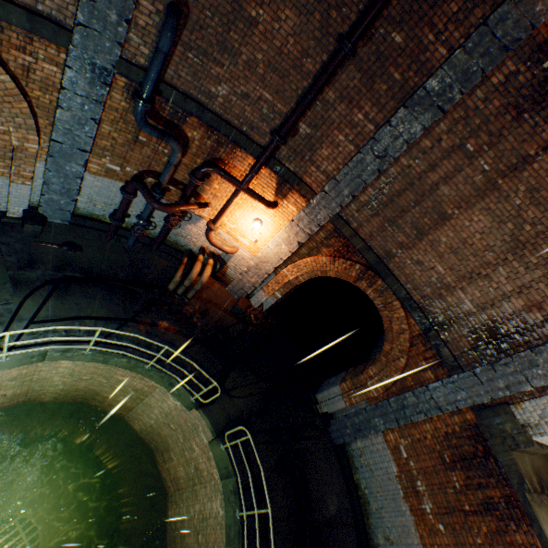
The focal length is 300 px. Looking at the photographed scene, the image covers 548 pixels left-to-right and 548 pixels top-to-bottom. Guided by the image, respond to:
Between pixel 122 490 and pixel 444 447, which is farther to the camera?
pixel 122 490

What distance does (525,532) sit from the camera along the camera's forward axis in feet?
18.3

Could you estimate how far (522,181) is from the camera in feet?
18.9

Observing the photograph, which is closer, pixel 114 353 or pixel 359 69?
pixel 359 69

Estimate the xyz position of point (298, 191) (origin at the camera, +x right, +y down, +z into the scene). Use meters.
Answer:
(0.63, -2.08, 7.44)

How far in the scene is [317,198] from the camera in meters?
7.33

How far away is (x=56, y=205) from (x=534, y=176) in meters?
10.4

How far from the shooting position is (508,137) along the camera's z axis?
5.64 m

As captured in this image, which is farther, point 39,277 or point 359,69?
point 39,277

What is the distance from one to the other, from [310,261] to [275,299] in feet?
6.78

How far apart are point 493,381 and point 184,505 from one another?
9618 millimetres

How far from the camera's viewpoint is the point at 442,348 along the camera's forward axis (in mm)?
7085

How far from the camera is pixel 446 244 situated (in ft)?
22.2

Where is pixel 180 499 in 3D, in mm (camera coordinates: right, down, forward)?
(-3050, 7379, 9702)

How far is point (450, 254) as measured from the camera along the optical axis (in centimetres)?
678

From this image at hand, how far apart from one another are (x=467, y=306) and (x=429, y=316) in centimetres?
85

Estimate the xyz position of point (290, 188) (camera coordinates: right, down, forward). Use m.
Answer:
(0.43, -2.18, 7.54)

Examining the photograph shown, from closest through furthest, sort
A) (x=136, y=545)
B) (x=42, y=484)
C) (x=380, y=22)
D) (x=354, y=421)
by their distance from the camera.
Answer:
(x=380, y=22)
(x=354, y=421)
(x=136, y=545)
(x=42, y=484)

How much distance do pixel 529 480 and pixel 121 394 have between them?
10.7 m

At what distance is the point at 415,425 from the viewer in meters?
7.55

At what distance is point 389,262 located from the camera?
7556mm

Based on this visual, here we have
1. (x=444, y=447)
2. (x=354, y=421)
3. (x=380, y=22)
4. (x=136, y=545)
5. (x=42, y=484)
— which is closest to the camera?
(x=380, y=22)

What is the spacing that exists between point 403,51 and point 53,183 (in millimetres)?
7774
